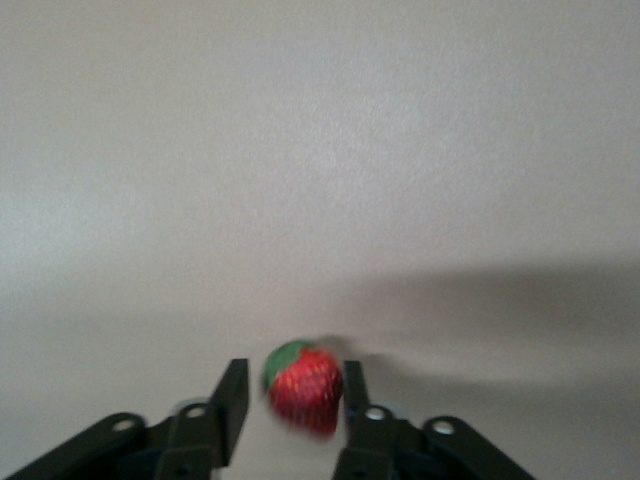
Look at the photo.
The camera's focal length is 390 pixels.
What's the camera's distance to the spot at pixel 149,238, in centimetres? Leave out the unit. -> 20.7
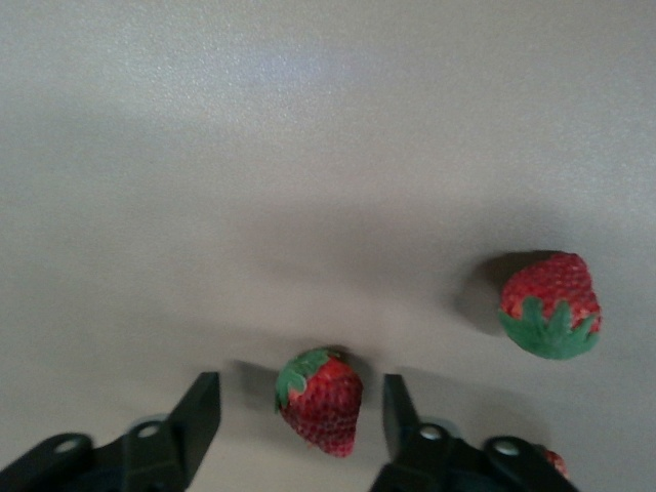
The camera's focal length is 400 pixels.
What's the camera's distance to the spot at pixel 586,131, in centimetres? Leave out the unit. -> 13.5
